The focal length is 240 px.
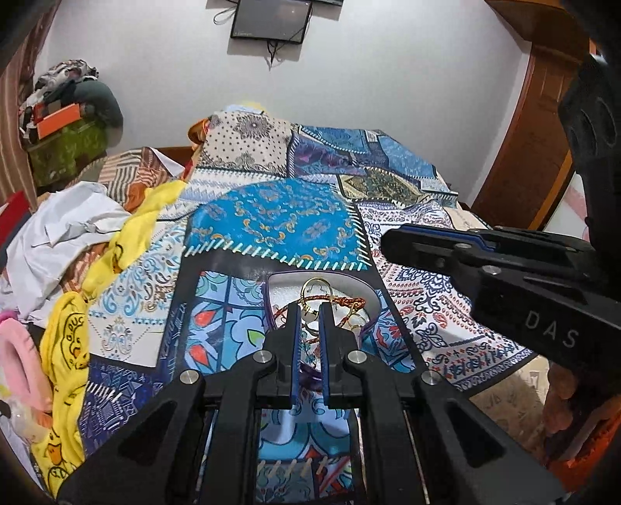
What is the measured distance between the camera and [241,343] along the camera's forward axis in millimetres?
182

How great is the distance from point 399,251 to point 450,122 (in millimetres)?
1949

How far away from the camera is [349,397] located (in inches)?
2.59

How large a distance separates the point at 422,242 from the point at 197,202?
431 millimetres

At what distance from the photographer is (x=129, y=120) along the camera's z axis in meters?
1.02

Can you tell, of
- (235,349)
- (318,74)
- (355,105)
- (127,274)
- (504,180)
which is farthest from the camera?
(504,180)

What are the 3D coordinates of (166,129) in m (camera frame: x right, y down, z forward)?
(-0.913, -0.759, 1.161)

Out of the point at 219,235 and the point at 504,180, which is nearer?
the point at 219,235

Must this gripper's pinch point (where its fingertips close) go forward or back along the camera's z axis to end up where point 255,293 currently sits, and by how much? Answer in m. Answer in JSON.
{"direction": "forward", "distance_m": 0.089}

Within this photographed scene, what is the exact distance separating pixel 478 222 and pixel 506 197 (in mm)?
1747

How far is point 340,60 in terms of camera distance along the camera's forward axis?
42.63 inches

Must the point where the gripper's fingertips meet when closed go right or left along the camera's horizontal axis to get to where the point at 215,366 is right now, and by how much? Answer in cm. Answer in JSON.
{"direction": "left", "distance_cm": 7.5}

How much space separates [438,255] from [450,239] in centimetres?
1.2

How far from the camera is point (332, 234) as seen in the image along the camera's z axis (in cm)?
30.5

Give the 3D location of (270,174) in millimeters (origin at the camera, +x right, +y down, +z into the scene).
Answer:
(-95, -175, 524)

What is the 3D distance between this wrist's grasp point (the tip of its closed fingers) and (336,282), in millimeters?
90

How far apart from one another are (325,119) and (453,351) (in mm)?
1509

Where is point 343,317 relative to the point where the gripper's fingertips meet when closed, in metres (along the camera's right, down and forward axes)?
(0.025, 0.017, 0.049)

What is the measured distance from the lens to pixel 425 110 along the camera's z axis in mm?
1359

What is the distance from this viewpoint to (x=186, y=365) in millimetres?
155

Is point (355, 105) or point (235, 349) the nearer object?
point (235, 349)

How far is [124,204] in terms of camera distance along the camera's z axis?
1.936ft

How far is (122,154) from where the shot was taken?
27.06 inches

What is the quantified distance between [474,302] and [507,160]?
233.5 centimetres

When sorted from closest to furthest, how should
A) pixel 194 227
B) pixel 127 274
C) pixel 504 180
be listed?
pixel 127 274 → pixel 194 227 → pixel 504 180

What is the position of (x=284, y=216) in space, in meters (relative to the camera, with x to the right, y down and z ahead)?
(-0.036, -0.044, 0.311)
